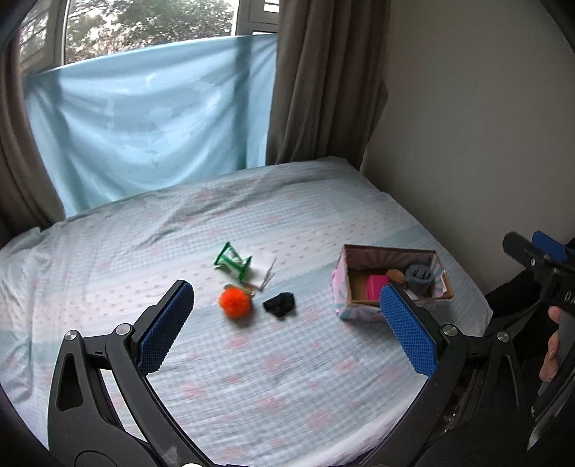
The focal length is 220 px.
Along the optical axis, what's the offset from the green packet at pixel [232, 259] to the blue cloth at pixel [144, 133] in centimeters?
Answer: Approximately 12.2 cm.
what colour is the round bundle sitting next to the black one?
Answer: orange-red
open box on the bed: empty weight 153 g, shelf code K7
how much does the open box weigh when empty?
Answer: The open box weighs 153 g empty.
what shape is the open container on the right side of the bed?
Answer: It's a rectangular box.
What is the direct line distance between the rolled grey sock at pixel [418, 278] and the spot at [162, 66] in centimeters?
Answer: Approximately 117.8 cm.
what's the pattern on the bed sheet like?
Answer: It has a faint pattern of lines and checks on a pale background.
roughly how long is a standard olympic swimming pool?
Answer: 50 metres
